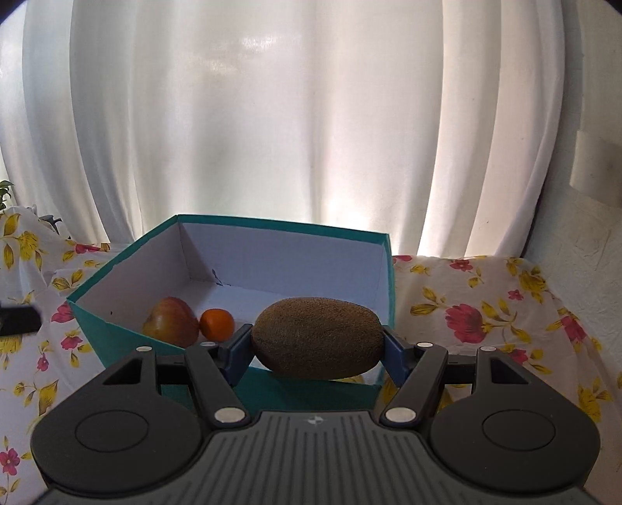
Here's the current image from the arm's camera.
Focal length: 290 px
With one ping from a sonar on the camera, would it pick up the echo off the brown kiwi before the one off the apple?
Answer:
yes
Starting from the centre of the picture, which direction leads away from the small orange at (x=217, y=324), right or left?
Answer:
right
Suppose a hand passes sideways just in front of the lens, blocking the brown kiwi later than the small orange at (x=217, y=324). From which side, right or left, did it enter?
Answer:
left
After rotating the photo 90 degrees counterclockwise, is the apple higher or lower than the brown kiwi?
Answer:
lower
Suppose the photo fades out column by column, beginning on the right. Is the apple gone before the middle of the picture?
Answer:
no
